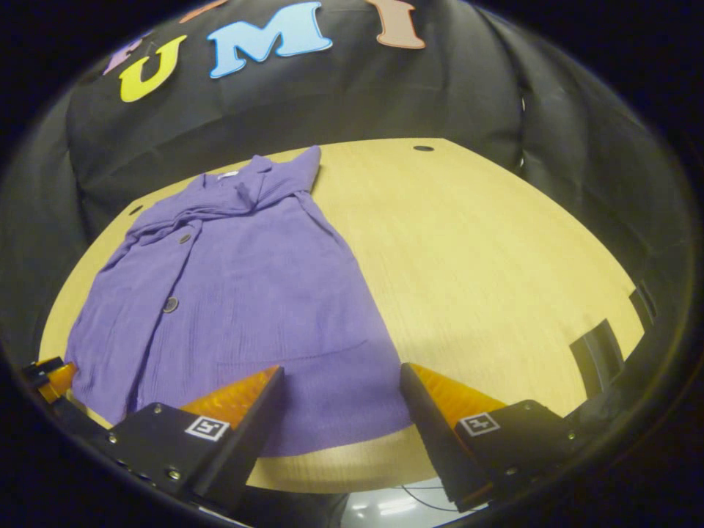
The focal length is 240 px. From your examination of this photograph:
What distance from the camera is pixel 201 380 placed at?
13.3 cm

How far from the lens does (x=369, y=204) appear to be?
0.317 metres

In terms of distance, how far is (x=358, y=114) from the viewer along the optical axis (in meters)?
0.540

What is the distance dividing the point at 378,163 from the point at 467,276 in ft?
1.126

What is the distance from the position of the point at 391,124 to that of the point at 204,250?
631mm

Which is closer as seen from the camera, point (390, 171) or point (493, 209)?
point (493, 209)

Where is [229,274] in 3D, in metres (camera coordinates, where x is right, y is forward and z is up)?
(-0.126, 0.219, -0.012)

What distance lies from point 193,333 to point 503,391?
258 mm

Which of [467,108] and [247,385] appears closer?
[247,385]

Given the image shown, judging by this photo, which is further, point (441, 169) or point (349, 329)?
point (441, 169)

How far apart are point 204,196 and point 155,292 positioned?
0.203m

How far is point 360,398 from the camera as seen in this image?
13.0cm

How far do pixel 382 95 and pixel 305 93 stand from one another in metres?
0.212

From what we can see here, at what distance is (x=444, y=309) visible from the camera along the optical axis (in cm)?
18.3

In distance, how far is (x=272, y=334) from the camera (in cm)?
16.9

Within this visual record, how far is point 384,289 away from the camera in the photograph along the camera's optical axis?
0.205m

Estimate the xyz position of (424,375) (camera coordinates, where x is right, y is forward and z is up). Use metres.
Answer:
(0.044, 0.121, -0.074)

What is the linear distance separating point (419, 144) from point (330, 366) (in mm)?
649

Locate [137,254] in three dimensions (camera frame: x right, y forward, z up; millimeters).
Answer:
(-349, 266, 21)

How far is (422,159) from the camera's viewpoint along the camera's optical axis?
456mm

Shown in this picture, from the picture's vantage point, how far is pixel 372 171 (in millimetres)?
410

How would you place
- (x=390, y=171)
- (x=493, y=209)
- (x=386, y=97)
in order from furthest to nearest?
1. (x=386, y=97)
2. (x=390, y=171)
3. (x=493, y=209)

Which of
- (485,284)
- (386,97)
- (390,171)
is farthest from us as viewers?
(386,97)
